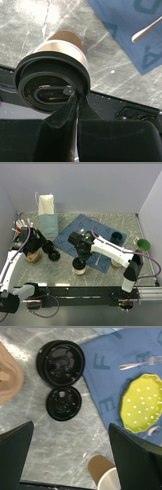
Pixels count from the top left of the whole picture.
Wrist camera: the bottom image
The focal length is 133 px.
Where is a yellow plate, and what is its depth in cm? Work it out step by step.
Position in the image: (143, 403)
Endpoints: (128, 429), (158, 376)
Size in the image = √((158 - 128)² + (429 - 376)²) = 61 px
Physical size ≈ 19.4 cm
Distance = focal length · physical size / size in the image = 133 · 19.4 / 61 = 42.3 cm
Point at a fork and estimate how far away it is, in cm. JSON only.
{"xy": [140, 362], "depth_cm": 39.5}
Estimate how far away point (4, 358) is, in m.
0.200
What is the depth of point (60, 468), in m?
0.387
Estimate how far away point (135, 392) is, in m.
0.412
